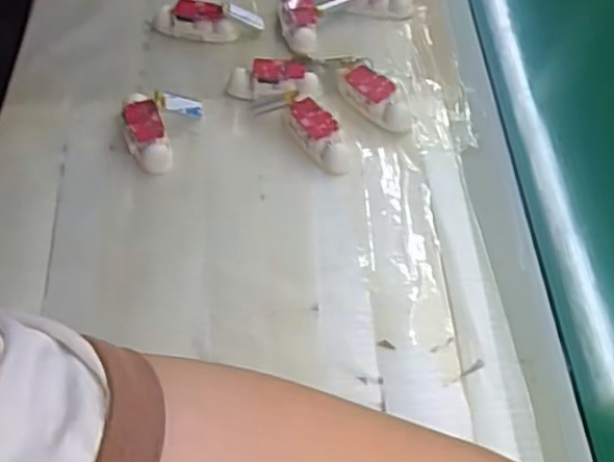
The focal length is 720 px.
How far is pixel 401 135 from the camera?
0.487 metres

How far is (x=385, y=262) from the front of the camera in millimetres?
423

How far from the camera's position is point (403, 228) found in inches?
17.26

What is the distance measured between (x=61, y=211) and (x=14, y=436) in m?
0.288

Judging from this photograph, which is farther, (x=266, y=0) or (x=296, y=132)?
(x=266, y=0)

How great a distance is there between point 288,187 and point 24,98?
0.212 metres

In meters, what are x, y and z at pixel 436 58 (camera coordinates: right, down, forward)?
(0.102, -0.136, 0.566)

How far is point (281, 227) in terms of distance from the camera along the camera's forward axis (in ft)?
1.428

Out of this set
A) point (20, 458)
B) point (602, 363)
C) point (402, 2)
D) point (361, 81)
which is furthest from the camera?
point (402, 2)

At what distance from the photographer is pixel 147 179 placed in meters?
0.469

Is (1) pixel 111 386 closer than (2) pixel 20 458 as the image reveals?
No

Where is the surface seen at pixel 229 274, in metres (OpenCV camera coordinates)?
(-0.045, 0.025, 0.415)

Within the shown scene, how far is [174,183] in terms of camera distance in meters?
0.467

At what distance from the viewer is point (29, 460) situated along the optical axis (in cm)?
17.7

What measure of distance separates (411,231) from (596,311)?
11.6 cm

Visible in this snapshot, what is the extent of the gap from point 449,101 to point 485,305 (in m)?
0.165

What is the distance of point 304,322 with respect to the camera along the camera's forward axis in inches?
15.82

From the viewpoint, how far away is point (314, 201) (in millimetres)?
455

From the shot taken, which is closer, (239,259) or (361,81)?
(239,259)

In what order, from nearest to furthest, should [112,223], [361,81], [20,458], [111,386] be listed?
[20,458] < [111,386] < [112,223] < [361,81]

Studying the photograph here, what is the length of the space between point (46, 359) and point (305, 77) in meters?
0.344

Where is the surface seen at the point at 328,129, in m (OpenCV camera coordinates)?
(0.014, -0.065, 0.463)

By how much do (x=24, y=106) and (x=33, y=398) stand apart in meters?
0.379
